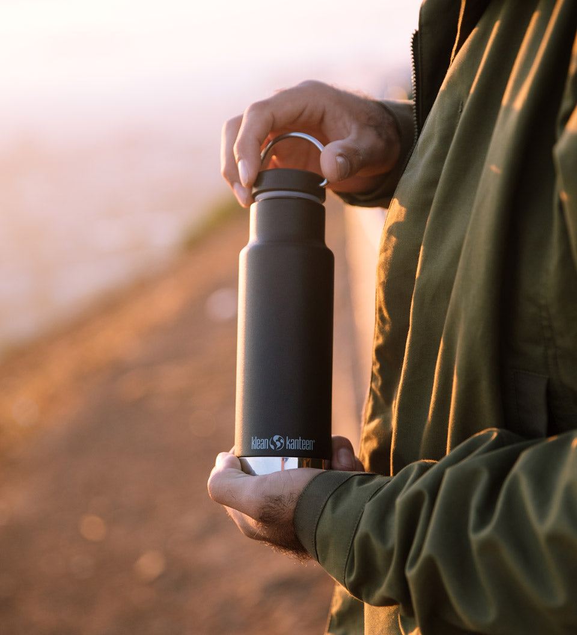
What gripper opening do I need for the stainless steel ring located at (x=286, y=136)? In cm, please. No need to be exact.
~5 cm
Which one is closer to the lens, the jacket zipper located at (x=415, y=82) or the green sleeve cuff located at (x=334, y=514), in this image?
the green sleeve cuff
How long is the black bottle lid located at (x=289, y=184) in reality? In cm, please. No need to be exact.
~5 cm
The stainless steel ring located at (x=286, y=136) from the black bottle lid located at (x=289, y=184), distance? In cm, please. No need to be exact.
~8 cm
